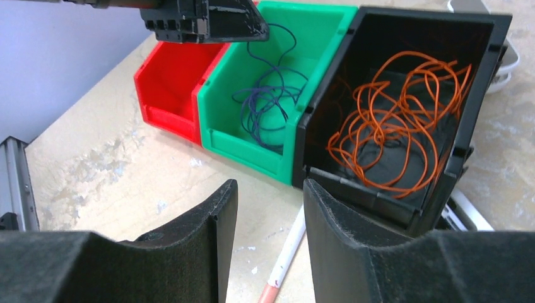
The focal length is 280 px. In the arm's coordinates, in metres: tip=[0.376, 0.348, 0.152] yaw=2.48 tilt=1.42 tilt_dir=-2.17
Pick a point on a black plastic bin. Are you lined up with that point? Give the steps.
Black plastic bin: at (429, 19)
Going straight down, the gripper lands at: (320, 237)
Offset right in the picture ≈ 0.124 m
Offset up in the picture ≈ 0.155 m
Picture right, in the arm's axes = (cos(yaw), sin(yaw)) = (cos(2.48), sin(2.48)) = (-0.789, 0.614)
Picture up, in the arm's axes = (-sin(yaw), cos(yaw)) = (-0.614, -0.789)
Move = offset right × picture right + offset up × picture up = 0.124 × (-0.789, 0.614) + 0.155 × (-0.614, -0.789) = (-0.193, -0.046) m
Target = tip + move = (0.376, 0.348) + (-0.193, -0.046) = (0.183, 0.302) m
Distance to move = √((-0.193)² + (-0.046)²) = 0.198 m
Lined up (within 0.02 m)? 0.198 ≥ 0.02, so no
